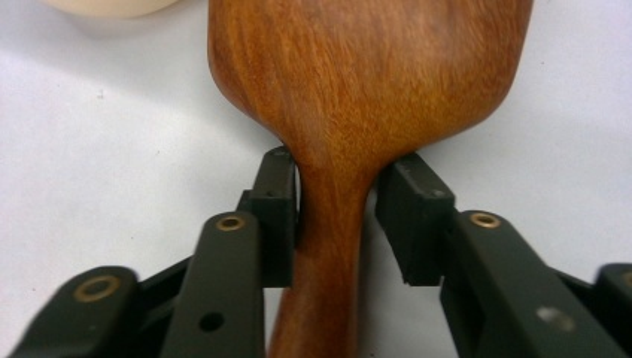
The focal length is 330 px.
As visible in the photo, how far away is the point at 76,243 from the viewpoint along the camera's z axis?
0.12 meters

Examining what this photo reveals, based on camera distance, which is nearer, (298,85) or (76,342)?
(76,342)

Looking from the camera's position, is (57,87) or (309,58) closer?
(309,58)

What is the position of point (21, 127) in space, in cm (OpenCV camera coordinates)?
(-11.9, -2.1, 13.0)

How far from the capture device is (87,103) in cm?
12.8

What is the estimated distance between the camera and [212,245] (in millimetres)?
64

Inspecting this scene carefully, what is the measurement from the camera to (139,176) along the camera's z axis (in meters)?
0.12

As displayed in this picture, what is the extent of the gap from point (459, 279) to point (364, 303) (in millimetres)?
49

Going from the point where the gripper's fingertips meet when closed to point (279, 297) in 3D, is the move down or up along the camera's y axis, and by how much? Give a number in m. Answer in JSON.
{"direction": "down", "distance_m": 0.030}

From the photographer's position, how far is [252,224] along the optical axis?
70mm

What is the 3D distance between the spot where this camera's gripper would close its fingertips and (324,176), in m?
0.03

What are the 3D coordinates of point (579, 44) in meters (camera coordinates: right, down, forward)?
(0.088, -0.045, 0.108)

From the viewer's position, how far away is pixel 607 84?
0.347 feet

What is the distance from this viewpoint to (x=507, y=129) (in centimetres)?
10.8

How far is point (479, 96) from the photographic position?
0.241ft

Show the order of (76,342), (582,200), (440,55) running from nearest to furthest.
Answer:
(76,342) < (440,55) < (582,200)

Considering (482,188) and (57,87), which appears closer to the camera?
(482,188)

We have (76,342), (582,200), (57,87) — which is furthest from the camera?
(57,87)

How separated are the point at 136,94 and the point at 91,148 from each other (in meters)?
0.03

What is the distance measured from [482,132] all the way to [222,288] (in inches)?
3.83

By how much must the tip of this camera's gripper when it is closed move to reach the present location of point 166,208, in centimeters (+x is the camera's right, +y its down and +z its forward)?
(-6.4, 0.4, 0.8)

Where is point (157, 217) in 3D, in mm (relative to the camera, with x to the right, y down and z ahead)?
(-59, 14, 120)

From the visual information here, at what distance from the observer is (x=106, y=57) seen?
12.9 centimetres

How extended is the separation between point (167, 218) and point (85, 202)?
0.04 meters

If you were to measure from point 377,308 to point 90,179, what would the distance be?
11.8 centimetres

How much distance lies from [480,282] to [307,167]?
45 millimetres

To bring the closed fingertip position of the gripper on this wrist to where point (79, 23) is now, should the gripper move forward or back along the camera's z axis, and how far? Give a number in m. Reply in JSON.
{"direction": "forward", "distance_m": 0.019}
